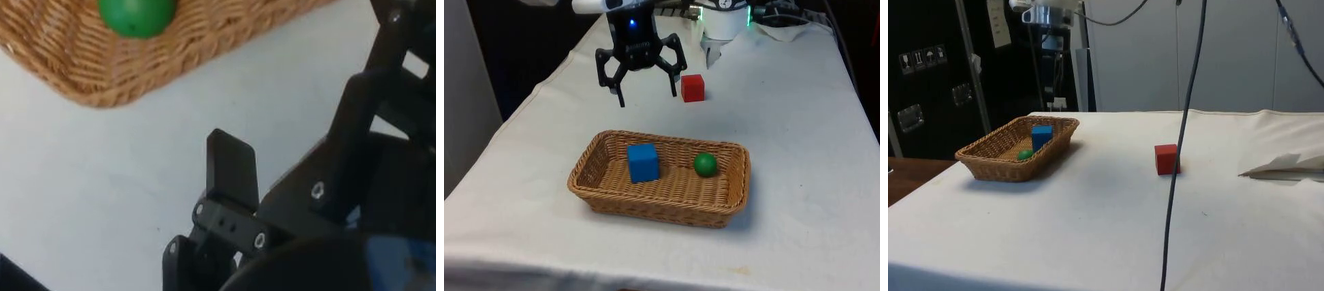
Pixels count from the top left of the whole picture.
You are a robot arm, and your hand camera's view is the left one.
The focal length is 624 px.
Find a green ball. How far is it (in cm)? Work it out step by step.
Position in the image: (138, 0)
Edges: (97, 0), (176, 0)
Span in the image = 176 - 97 = 79 px
Actual span ≈ 4.5 cm
Depth = focal length · actual span / span in the image = 624 · 4.5 / 79 = 35.5 cm
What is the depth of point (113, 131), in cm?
49.3
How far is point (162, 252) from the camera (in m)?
0.587
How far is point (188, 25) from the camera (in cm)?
36.6
